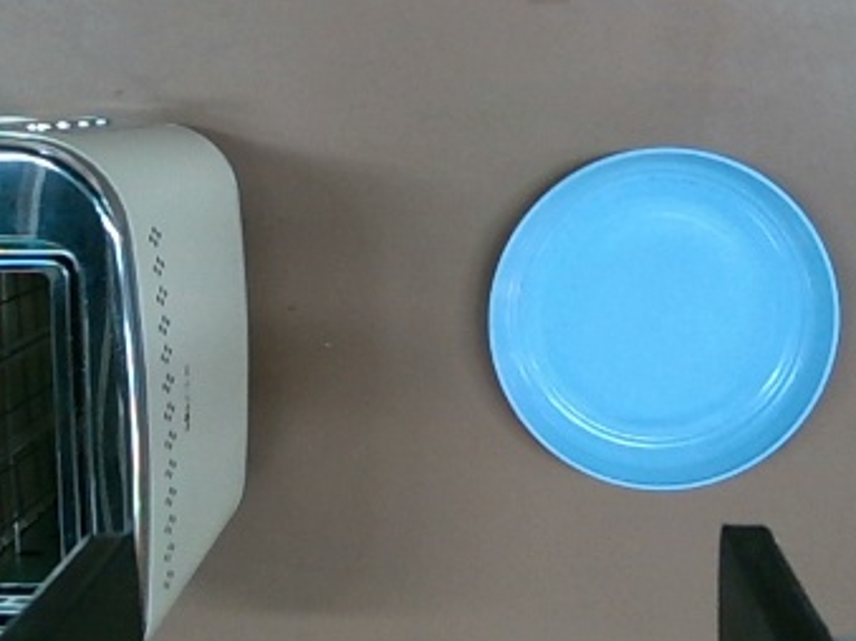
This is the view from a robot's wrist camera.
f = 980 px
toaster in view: Yes.
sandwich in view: No.
